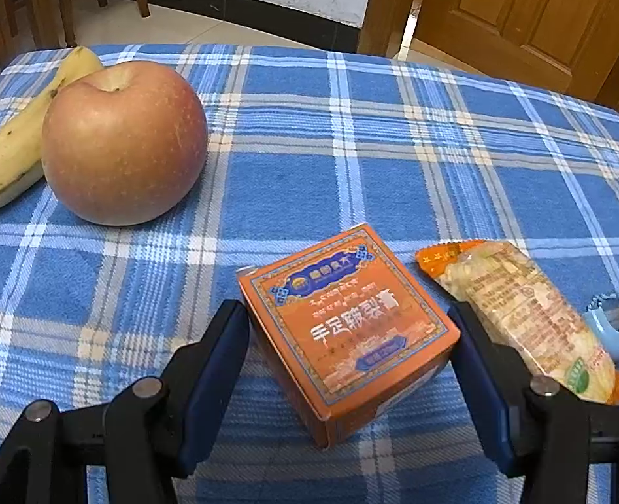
Which one is more in the foreground, the spot at pixel (245, 501) or the spot at pixel (144, 92)? Reply in plain English.
Answer:
Going with the spot at pixel (245, 501).
Depth to the spot at pixel (48, 65), please. Roughly is fine. Reply in plain English.
Answer:
Estimated at 24 centimeters.
depth from camera for the spot at pixel (361, 264)
Roughly is fine. Reply in plain English.
Answer:
About 11 centimeters.
Depth to the spot at pixel (593, 20), please. Roughly is fine. Reply in plain English.
Answer:
About 95 centimeters from the camera.
